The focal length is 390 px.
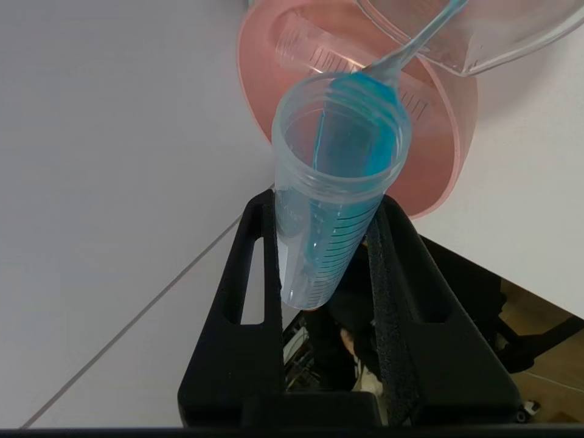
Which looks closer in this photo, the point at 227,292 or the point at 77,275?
the point at 227,292

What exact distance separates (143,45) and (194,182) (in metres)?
0.13

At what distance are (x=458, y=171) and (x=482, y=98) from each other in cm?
8.9

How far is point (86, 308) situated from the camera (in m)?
0.33

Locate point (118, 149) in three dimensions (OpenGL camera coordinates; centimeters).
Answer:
(-12.6, 5.0, -28.3)

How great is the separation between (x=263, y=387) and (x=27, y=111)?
9.29 inches

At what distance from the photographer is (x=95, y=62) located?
24.3cm

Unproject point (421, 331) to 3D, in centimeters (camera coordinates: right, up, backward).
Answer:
(2.5, -2.2, -7.6)

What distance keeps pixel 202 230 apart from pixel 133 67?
0.584 feet

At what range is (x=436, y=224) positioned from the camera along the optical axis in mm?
359

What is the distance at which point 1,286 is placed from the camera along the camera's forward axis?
0.26 metres

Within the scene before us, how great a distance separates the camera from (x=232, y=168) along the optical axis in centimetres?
39.1

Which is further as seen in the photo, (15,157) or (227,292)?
(15,157)

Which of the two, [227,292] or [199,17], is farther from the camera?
[199,17]

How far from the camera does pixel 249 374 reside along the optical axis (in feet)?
0.23

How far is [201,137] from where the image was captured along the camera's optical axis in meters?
0.34

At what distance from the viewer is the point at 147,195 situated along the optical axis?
32.3cm

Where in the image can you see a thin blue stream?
(418, 39)
